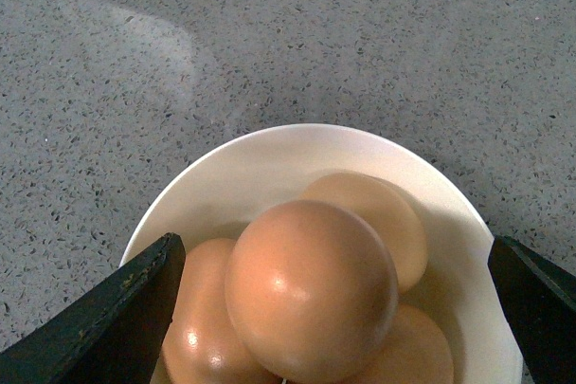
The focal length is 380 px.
Q1. Is the white bowl at pixel (255, 173) positioned to the left or right of the gripper in this frame?
A1. left

Q2. How far apart are the fingertips and the egg at pixel (312, 283)?
A2. about 2 centimetres

Q3. What forward advance puts the fingertips level with the white bowl at pixel (255, 173)?
A3. about 4 centimetres

